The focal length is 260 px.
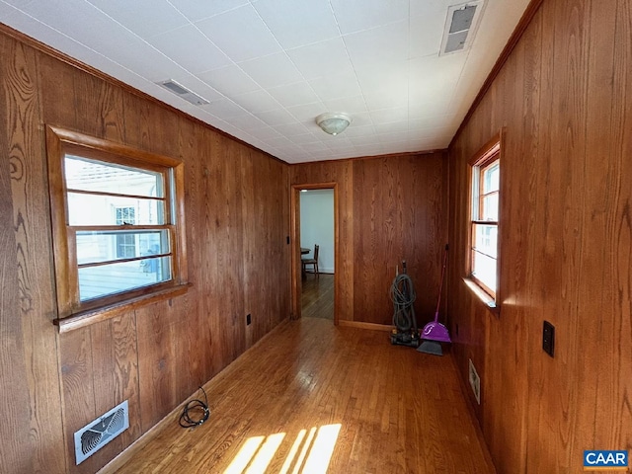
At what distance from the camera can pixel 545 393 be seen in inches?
41.5

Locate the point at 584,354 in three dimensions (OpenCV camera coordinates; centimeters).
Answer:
(84, 37, 82)

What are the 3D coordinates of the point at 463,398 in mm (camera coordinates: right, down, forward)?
(1279, 1398, 2283)

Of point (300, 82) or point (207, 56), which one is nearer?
point (207, 56)

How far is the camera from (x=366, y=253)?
3.84m

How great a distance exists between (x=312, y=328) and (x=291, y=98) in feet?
10.1

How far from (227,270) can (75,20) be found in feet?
6.91

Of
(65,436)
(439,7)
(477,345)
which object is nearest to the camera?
(439,7)

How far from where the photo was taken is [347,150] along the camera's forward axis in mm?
3430

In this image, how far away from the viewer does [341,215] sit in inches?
155

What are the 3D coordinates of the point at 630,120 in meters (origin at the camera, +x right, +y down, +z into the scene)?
(0.80, -0.29, 0.67)

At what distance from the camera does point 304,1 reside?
1110 millimetres

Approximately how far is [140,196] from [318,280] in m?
5.34

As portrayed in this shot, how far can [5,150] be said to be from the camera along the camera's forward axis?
1234 mm

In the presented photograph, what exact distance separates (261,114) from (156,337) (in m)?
1.98

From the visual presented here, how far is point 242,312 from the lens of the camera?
121 inches

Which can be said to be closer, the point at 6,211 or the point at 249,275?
the point at 6,211

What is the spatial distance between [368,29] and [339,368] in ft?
9.38

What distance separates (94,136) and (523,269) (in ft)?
8.06

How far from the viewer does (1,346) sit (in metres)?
1.21

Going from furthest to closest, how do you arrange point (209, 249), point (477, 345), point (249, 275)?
point (249, 275)
point (209, 249)
point (477, 345)

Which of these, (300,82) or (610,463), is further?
(300,82)

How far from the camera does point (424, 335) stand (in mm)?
3195
